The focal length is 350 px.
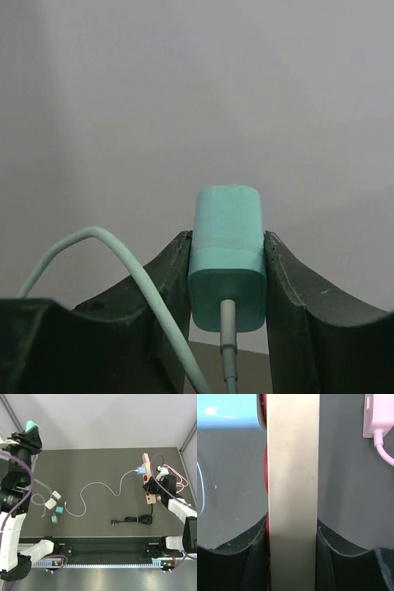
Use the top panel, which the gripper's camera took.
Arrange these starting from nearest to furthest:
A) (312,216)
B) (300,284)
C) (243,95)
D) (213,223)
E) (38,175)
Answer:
(300,284), (213,223), (243,95), (38,175), (312,216)

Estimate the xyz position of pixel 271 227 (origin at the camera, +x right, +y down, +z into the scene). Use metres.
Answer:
(0.156, 0.063, 0.726)

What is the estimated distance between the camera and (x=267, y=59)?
1.899 feet

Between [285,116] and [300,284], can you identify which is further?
[285,116]

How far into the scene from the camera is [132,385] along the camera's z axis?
6.8 centimetres

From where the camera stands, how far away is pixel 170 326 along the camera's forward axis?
9.0cm

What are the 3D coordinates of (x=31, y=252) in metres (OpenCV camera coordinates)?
(-0.327, 0.110, 0.726)

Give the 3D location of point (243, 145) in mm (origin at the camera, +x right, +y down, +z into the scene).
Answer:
(86, -95, 643)

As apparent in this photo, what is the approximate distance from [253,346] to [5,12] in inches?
33.72

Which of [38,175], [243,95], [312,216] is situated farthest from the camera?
[312,216]

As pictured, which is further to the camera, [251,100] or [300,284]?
[251,100]

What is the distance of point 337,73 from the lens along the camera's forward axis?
59.3 centimetres

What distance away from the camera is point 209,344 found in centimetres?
86.2

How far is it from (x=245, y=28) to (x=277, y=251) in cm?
53.2

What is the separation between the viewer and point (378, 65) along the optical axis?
58.8cm

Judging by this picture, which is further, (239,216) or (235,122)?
(235,122)

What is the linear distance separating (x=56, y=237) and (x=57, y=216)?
4.8 cm

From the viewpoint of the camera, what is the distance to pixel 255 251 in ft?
0.40

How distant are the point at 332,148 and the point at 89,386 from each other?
671 millimetres

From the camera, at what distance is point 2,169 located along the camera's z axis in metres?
0.64

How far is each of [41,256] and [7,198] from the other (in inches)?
5.43

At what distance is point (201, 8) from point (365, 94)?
0.32 metres

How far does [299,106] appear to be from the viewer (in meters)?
0.61
